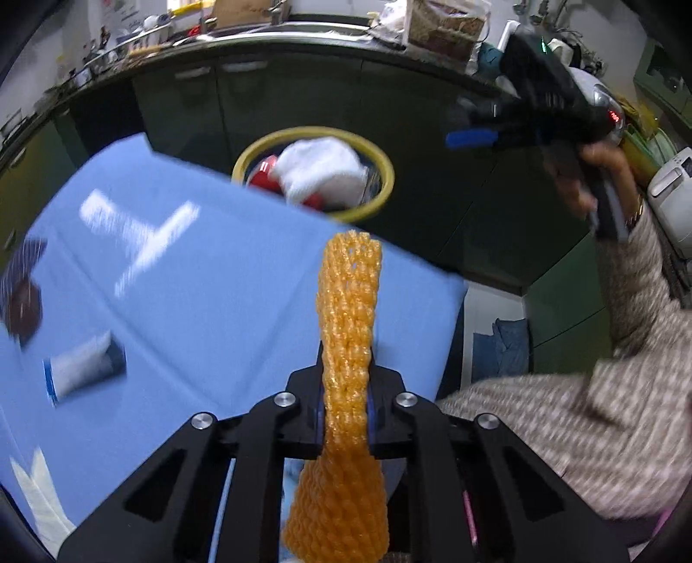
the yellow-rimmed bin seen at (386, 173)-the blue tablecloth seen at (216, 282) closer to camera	blue tablecloth
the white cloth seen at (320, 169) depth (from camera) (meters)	0.311
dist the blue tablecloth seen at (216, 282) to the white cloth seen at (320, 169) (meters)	0.193
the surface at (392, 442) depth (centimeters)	6.7
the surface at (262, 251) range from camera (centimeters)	22.1
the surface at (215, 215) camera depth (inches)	9.3
